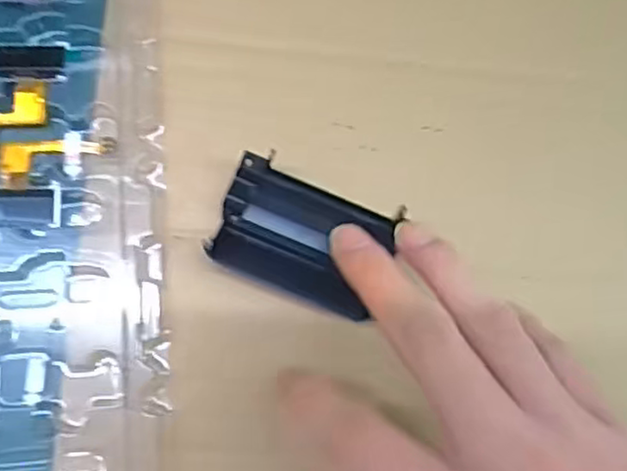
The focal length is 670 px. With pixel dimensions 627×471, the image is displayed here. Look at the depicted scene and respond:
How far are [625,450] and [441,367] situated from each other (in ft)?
0.187

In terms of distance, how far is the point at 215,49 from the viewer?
28.8cm

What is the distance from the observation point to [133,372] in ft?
0.797

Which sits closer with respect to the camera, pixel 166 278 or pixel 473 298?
pixel 473 298

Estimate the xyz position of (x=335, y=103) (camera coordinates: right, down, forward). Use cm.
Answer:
(1.0, -5.7, 28.9)

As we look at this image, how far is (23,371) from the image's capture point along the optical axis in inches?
9.97

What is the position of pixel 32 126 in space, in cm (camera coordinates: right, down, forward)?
(-11.2, -4.4, 26.6)

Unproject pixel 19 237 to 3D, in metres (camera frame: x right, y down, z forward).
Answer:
(-0.114, 0.001, 0.258)

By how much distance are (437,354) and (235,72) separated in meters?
0.155

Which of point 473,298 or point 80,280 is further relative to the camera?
point 80,280

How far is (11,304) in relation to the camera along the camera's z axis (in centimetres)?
25.6

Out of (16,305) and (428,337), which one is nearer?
(428,337)

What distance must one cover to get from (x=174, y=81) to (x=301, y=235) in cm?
8.5

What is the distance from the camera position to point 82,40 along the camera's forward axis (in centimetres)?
27.7

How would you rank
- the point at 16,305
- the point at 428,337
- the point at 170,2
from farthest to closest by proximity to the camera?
the point at 170,2, the point at 16,305, the point at 428,337

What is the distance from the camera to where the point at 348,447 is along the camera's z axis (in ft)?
0.672

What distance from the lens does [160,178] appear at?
27.1 cm

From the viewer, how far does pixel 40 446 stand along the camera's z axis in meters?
0.249

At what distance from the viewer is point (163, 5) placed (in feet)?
0.932

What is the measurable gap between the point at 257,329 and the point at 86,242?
76 mm

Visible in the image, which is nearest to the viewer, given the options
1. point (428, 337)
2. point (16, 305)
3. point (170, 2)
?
point (428, 337)

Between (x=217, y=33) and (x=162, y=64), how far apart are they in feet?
0.094
